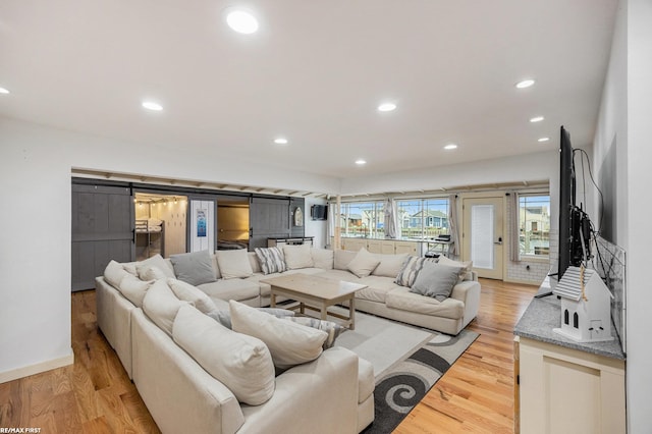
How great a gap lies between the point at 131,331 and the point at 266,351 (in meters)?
1.63

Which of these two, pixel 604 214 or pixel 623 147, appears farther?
pixel 604 214

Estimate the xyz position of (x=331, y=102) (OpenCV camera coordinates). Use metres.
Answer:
(0.05, -0.96, 2.41)

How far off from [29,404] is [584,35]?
4.41m

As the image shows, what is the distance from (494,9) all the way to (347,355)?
6.23 feet

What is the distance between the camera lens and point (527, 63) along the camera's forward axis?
71.1 inches

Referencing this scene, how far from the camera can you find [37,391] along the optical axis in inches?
93.9

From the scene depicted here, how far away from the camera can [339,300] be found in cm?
332

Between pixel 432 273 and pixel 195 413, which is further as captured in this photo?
pixel 432 273

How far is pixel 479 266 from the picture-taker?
6754mm

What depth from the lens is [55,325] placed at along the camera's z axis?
2.83 m

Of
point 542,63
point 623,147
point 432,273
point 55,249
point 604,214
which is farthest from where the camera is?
point 432,273

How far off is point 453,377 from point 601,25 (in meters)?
2.59

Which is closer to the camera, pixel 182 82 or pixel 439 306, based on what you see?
pixel 182 82

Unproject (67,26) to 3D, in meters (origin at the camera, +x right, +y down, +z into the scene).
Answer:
(-1.27, -0.93, 1.42)

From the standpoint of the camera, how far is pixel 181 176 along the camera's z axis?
4.09 meters

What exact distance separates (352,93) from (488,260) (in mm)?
5966

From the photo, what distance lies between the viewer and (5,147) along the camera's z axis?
8.45 feet

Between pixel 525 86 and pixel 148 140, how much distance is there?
12.7ft

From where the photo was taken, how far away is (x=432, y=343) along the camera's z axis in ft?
10.3

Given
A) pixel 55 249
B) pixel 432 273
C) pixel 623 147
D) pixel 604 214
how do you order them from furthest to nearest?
pixel 432 273, pixel 55 249, pixel 604 214, pixel 623 147

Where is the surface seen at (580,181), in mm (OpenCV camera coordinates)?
(3482, -481, 3943)

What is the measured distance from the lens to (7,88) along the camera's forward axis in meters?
2.05
